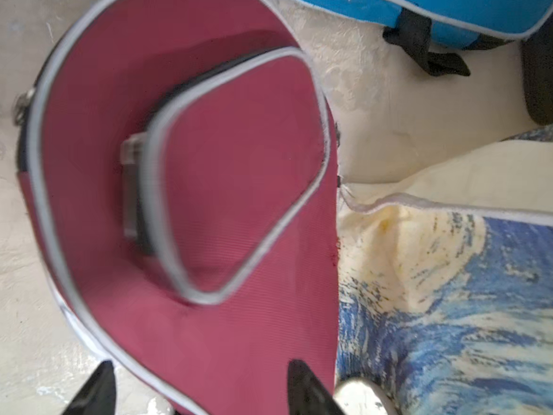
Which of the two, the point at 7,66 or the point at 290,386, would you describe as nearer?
the point at 290,386

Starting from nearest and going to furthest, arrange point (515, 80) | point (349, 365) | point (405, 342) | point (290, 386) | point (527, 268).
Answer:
point (290, 386)
point (527, 268)
point (405, 342)
point (349, 365)
point (515, 80)

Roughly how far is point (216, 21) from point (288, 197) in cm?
8.1

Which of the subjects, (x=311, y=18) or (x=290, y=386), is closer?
(x=290, y=386)

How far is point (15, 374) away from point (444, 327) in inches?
10.35

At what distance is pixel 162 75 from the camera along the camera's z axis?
0.11 metres

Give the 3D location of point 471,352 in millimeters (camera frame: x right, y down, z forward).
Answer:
(97, 70, 197)

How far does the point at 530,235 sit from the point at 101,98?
0.640 feet

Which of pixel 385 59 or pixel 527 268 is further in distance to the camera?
pixel 385 59

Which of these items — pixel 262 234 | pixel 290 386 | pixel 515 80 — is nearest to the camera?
pixel 290 386

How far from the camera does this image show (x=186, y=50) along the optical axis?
0.12 metres

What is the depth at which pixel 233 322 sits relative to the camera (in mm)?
133

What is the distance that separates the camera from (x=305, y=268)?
174 mm

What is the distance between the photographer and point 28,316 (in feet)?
0.58

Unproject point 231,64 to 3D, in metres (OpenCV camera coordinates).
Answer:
(-0.020, -0.057, 0.132)

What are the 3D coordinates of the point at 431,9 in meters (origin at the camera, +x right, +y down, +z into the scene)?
(0.101, -0.126, 0.240)

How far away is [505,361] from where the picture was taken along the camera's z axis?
7.35 inches

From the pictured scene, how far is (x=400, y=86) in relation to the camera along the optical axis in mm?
263

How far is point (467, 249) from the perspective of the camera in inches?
7.80

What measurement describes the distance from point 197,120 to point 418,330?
6.94 inches

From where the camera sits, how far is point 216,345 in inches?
4.96

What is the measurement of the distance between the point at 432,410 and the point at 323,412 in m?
0.16

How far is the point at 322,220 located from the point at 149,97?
0.375 feet
